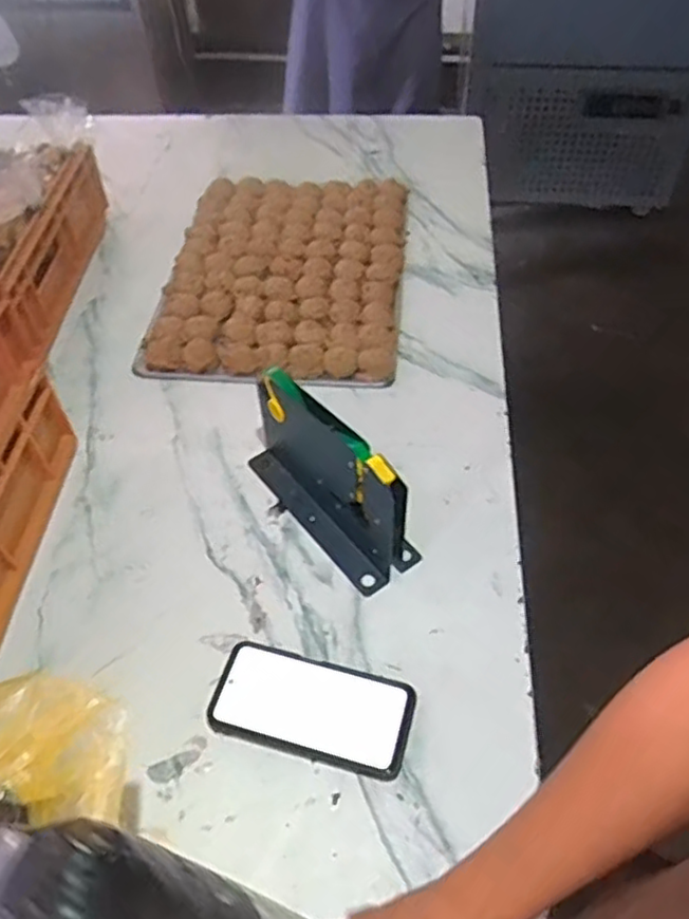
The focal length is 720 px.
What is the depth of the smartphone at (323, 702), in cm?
61.2
